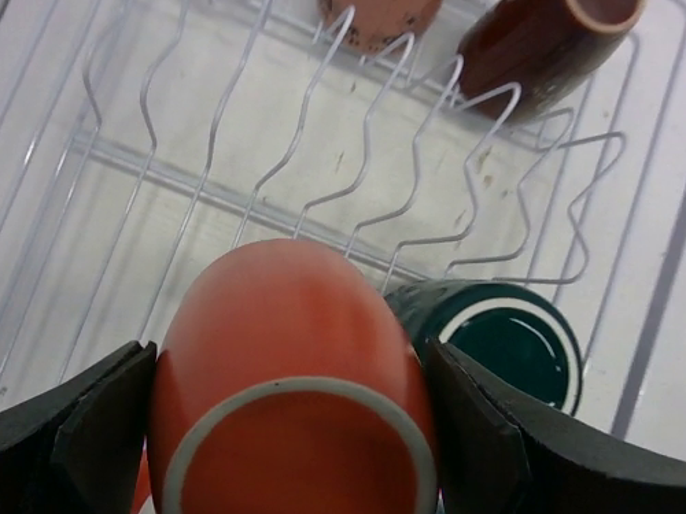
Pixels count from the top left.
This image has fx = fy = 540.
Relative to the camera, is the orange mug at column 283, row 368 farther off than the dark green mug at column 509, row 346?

No.

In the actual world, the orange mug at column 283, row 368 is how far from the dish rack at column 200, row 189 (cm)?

approx 23.0 cm

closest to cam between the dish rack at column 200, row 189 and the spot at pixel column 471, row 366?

I'd say the spot at pixel column 471, row 366.

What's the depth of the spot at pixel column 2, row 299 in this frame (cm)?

Around 28.7 cm.

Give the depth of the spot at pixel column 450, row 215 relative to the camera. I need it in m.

Somewhere near 0.342 m.

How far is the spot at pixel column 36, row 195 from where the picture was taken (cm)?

Around 29.6 cm.

